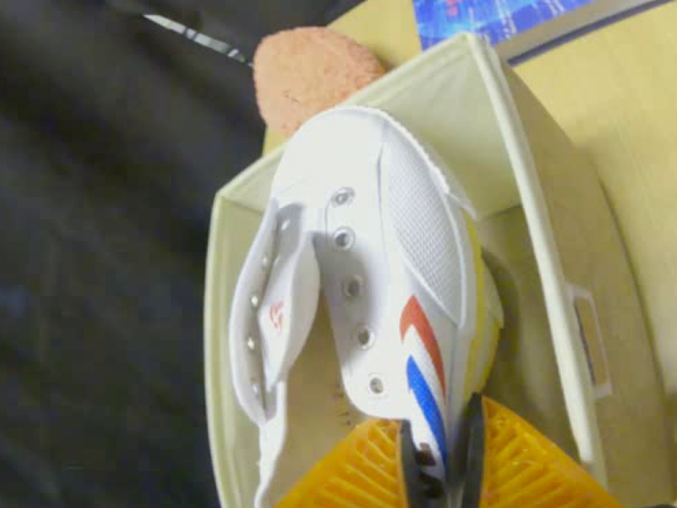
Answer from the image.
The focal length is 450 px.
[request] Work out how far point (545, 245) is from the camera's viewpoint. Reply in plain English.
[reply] From where the picture was taken, point (545, 245) is about 0.119 meters away.
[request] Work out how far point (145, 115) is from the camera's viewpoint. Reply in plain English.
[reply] From where the picture was taken, point (145, 115) is about 0.638 meters away.
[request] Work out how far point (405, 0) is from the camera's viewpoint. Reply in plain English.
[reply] From where the picture was taken, point (405, 0) is about 0.495 meters away.
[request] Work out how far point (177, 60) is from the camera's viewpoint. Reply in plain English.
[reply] From where the picture was taken, point (177, 60) is about 0.687 meters away.
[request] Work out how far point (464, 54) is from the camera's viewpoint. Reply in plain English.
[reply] From where the picture was taken, point (464, 54) is about 0.168 meters away.
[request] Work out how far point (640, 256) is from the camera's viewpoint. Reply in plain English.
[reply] From where the picture was taken, point (640, 256) is about 0.237 meters away.
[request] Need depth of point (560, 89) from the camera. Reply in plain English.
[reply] The picture puts point (560, 89) at a depth of 0.306 meters.
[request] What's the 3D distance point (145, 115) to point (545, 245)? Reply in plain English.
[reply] The 3D distance between point (145, 115) and point (545, 245) comes to 0.683 meters.
